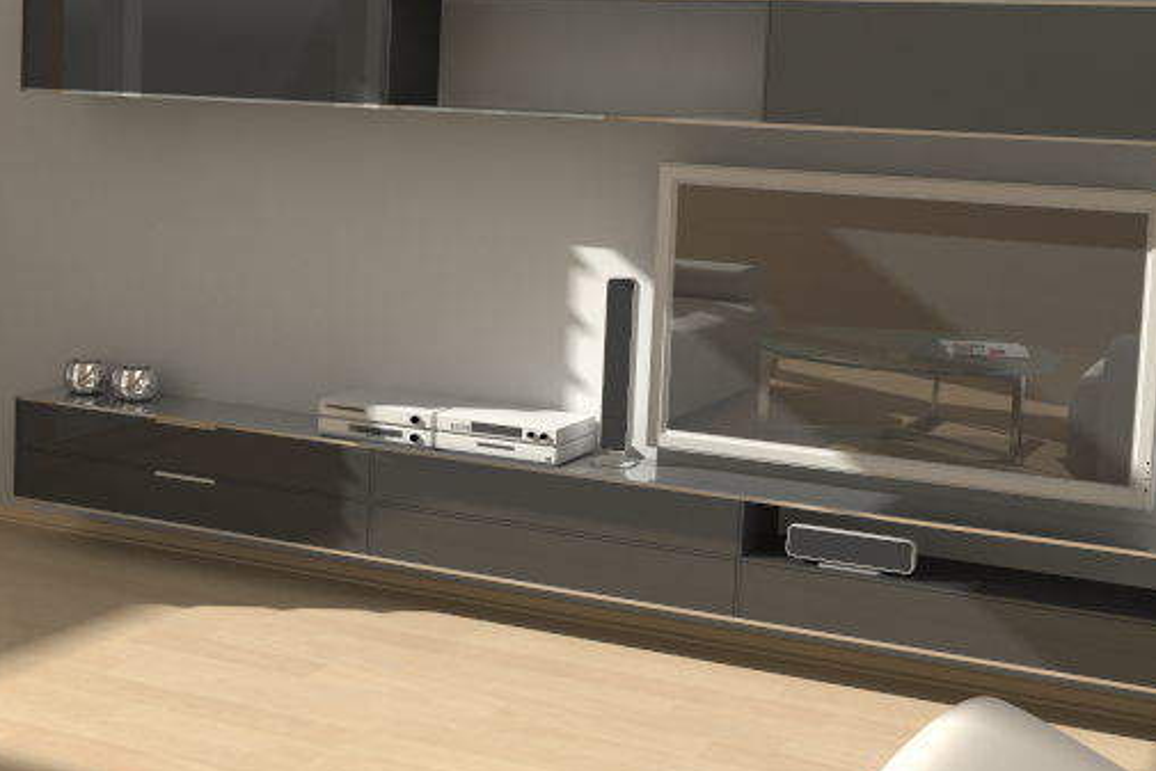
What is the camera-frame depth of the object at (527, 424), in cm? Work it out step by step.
Edges: (436, 416), (597, 432)
True size across the view ≈ 42.6 cm
Size in pixels = √((597 - 436)² + (432 - 416)²) = 162 px
Focal length ≈ 2030 px
Distance from the camera = focal length · true size / size in pixels = 2030 · 42.6 / 162 = 533.8 cm
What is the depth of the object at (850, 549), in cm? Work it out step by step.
Edges: (785, 540), (917, 560)
True size across the view ≈ 31.6 cm
Size in pixels = √((917 - 785)² + (560 - 540)²) = 134 px
Distance from the camera = focal length · true size / size in pixels = 2030 · 31.6 / 134 = 478.7 cm
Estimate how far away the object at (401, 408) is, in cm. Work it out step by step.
Edges: (324, 396), (456, 405)
True size across the view ≈ 35.8 cm
Size in pixels = √((456 - 324)² + (405 - 396)²) = 132 px
Distance from the camera = focal length · true size / size in pixels = 2030 · 35.8 / 132 = 550.6 cm
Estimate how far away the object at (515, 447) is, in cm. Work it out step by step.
Edges: (435, 448), (591, 450)
True size across the view ≈ 41.2 cm
Size in pixels = √((591 - 435)² + (450 - 448)²) = 156 px
Distance from the camera = focal length · true size / size in pixels = 2030 · 41.2 / 156 = 536.1 cm
